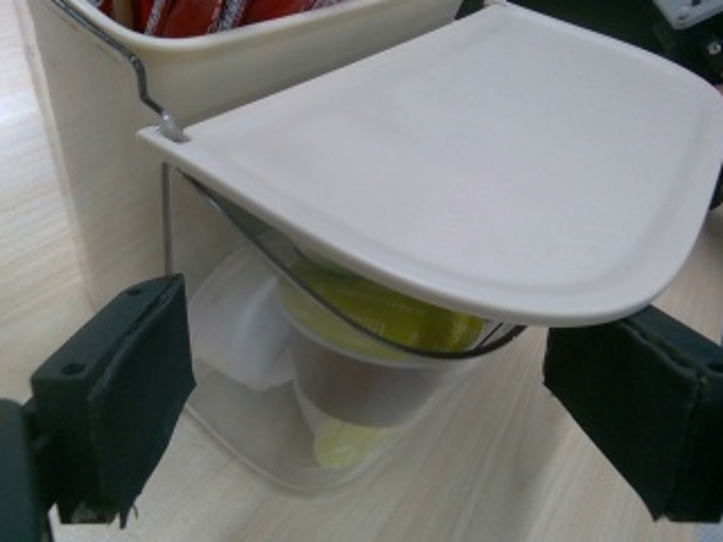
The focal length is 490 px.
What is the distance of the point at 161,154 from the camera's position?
0.09 m

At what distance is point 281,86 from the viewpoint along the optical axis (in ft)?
0.36

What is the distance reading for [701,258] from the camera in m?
0.36

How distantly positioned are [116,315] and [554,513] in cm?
19.4

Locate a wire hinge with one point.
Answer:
[145, 95]

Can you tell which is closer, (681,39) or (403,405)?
(403,405)

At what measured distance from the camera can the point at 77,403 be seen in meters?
0.06

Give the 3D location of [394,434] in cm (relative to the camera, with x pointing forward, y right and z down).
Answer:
(20.1, 1.3, 6.7)

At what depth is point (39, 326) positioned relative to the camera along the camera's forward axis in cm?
18.4

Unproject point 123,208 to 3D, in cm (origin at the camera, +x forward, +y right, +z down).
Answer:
(12.6, -6.4, -1.7)

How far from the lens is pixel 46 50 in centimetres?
10.8

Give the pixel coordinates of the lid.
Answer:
(475, 156)

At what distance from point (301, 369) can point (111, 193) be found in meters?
0.07

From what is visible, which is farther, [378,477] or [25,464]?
[378,477]

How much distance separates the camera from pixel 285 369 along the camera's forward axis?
0.496 feet

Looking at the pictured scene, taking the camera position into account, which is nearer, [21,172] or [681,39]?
[21,172]

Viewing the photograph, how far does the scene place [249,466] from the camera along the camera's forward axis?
17.7cm

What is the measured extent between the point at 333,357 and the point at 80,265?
146 millimetres
